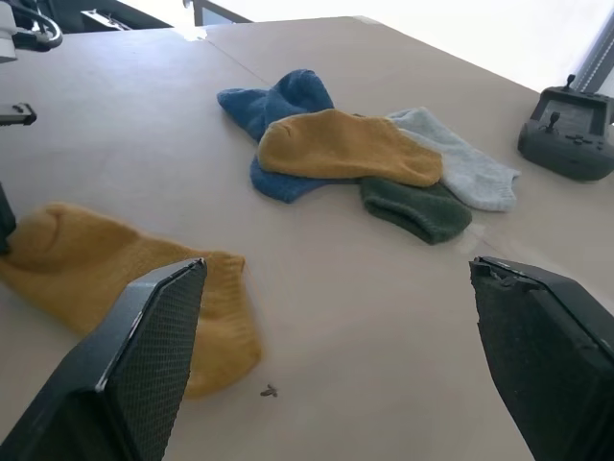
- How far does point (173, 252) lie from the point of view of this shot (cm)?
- about 23.6 centimetres
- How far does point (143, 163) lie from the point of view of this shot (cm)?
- about 32.6 centimetres
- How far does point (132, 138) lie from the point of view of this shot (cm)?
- about 35.4 centimetres
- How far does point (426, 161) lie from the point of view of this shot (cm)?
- about 34.8 centimetres
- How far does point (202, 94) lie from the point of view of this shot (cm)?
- about 43.8 centimetres
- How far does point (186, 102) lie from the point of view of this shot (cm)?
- about 41.9 centimetres
